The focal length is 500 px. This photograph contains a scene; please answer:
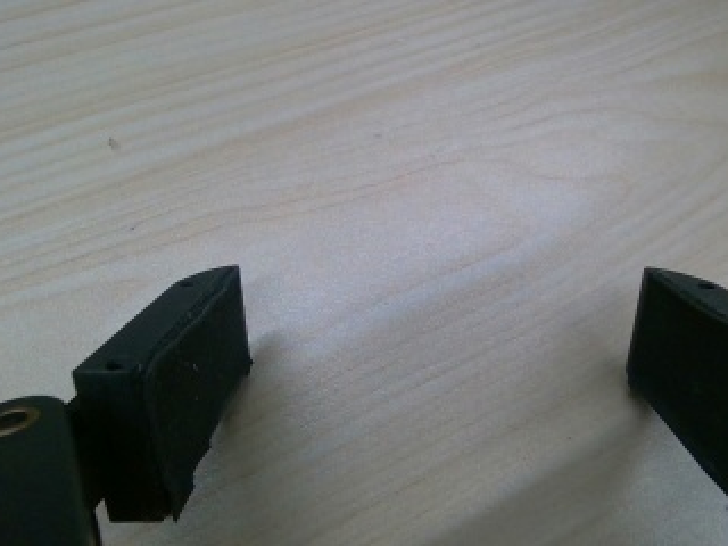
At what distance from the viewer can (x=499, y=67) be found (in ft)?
0.54

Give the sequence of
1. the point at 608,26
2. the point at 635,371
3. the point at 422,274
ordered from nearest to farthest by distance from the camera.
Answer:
the point at 635,371
the point at 422,274
the point at 608,26

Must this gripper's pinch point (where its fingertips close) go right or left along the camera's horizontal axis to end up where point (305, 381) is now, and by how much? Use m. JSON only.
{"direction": "left", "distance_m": 0.031}

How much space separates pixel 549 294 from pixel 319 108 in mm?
90

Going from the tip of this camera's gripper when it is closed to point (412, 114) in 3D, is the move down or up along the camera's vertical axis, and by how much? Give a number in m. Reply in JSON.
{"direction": "up", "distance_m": 0.057}

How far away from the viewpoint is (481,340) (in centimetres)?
12.1

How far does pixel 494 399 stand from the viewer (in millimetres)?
115

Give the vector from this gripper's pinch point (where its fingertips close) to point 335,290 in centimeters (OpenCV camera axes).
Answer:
(-2.5, -0.3, 1.6)

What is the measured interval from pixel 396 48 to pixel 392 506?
142mm

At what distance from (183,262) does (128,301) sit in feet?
0.05

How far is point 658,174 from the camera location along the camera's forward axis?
0.14m

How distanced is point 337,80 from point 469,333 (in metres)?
0.09

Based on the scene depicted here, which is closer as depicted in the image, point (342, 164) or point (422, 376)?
point (422, 376)

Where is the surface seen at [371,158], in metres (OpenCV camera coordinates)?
(0.003, -0.034, 0.147)

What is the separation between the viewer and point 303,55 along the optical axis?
167mm

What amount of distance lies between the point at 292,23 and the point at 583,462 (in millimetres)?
164

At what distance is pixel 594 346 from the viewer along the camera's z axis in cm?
12.1

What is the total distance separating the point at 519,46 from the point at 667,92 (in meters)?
0.05

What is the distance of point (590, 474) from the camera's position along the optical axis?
0.351ft

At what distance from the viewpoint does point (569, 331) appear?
0.12 metres

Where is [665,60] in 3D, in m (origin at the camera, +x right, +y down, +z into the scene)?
(0.107, -0.076, 0.168)

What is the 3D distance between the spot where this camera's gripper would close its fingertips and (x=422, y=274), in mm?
19

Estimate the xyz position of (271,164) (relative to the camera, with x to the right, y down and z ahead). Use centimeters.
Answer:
(-2.7, -3.2, 14.6)

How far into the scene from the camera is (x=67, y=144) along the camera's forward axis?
149 millimetres

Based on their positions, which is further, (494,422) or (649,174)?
(649,174)

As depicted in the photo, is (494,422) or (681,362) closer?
(681,362)

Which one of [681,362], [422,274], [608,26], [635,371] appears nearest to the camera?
[681,362]
